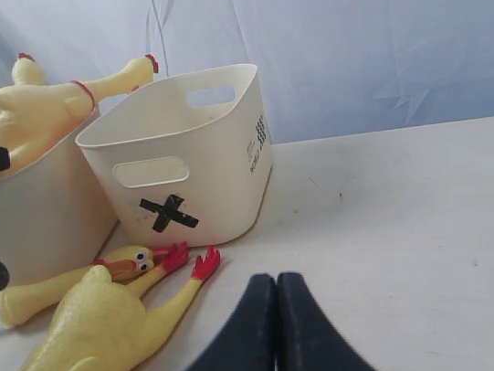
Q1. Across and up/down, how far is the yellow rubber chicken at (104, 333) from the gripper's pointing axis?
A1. left by 0.125 m, down by 0.149 m

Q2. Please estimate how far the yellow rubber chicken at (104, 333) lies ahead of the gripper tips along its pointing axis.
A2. 0.178 m

